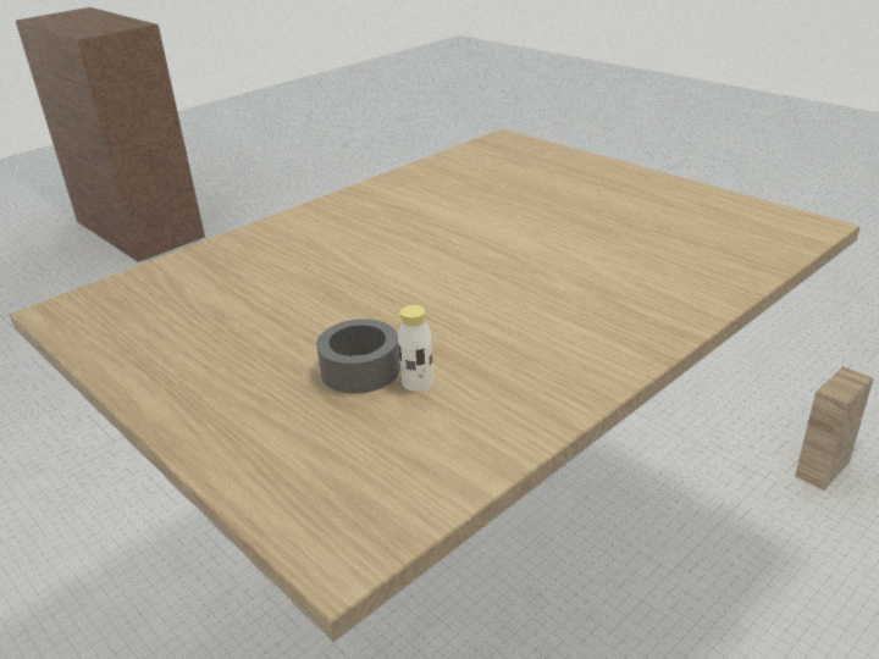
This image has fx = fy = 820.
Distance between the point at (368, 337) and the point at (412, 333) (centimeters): 12.3cm
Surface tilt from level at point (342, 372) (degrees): 90°
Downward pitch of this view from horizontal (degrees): 32°
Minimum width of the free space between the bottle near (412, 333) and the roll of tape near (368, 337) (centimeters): 0.9cm
